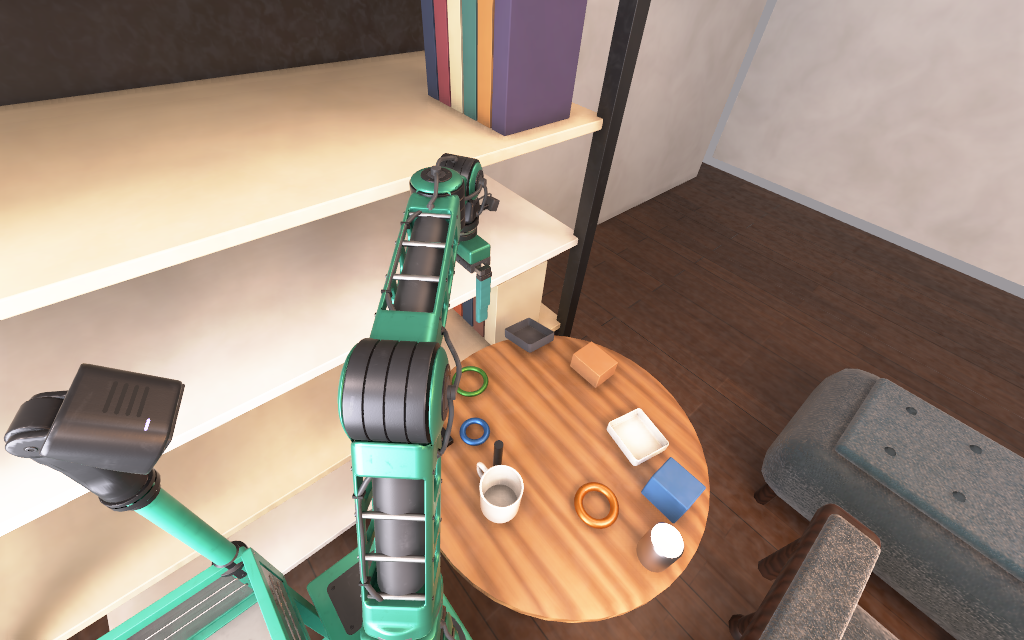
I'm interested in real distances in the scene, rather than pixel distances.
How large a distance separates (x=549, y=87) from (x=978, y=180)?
3.90m

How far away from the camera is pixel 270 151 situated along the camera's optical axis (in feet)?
2.73

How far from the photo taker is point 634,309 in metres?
2.60

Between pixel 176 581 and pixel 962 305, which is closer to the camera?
pixel 176 581

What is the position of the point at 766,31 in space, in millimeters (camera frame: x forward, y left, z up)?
(3536, -2186, 2478)

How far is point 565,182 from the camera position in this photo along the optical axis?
8.812 ft

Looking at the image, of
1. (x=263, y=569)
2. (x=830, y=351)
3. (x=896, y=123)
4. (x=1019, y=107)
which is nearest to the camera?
(x=263, y=569)

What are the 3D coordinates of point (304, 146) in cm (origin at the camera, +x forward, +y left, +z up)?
(85.7, 43.2, 36.1)

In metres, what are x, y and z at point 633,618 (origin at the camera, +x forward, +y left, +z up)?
(1.468, -0.433, -1.064)

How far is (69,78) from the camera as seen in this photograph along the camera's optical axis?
3.103 ft

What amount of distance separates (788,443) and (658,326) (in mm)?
1060

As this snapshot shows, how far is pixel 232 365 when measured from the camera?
35.75 inches

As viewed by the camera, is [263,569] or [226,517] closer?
[263,569]

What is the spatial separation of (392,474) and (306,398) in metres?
1.04

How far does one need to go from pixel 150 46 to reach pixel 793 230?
13.116ft

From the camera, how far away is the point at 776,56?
355.8 centimetres

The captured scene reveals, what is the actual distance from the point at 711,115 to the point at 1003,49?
169.9 centimetres

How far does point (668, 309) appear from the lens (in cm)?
262.4

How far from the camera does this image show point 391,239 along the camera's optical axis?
1.27 metres

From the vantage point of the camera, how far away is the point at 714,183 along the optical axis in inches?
153.82

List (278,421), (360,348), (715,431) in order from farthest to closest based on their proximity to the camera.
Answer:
1. (715,431)
2. (278,421)
3. (360,348)

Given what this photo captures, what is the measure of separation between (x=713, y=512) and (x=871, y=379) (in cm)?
85.9

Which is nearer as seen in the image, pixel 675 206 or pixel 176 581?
pixel 176 581
